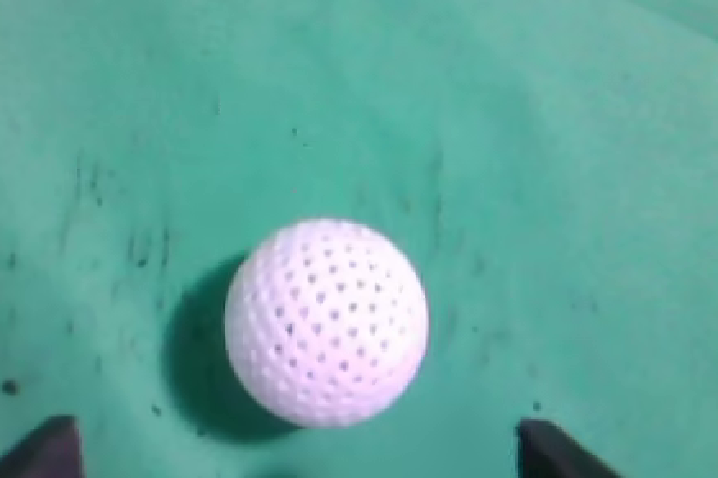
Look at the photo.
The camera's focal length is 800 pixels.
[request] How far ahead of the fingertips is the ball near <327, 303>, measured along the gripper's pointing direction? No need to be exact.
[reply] 0.03 m
